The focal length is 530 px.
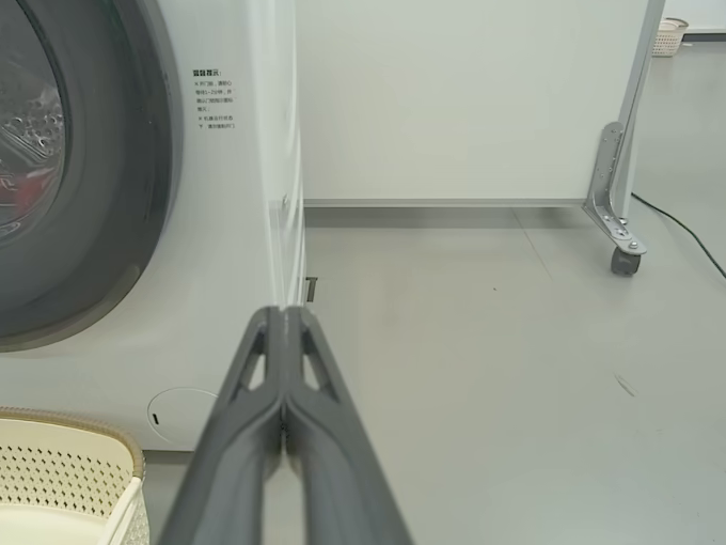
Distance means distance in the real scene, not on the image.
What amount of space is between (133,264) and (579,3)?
841 mm

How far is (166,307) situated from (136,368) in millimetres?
93

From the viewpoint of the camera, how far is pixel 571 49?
3.170ft

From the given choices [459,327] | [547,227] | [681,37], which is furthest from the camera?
[681,37]

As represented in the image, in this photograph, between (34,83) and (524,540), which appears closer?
(34,83)

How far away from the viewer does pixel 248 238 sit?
1.480 ft

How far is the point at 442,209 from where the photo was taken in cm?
125.0

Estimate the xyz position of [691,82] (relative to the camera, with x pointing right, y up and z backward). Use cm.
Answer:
(115.6, 67.4, -216.2)

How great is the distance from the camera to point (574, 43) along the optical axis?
960 millimetres

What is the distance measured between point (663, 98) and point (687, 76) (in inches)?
14.76

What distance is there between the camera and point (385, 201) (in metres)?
1.11

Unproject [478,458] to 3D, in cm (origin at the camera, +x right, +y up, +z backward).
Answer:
(13.9, -22.8, -66.6)

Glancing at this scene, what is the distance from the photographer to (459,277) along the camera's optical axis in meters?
1.02

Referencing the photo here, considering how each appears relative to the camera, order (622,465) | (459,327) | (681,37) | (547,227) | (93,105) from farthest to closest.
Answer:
1. (681,37)
2. (547,227)
3. (459,327)
4. (622,465)
5. (93,105)

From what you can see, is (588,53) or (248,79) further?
(588,53)

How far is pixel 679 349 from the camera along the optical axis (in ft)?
2.88

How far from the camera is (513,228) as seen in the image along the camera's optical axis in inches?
46.93

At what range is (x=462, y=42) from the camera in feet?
3.11

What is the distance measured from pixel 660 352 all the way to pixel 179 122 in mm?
787

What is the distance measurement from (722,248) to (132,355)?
1.12 m

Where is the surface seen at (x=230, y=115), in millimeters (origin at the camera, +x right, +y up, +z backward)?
(-101, 119, -395)

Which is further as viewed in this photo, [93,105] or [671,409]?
[671,409]

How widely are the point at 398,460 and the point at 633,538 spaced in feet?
0.83
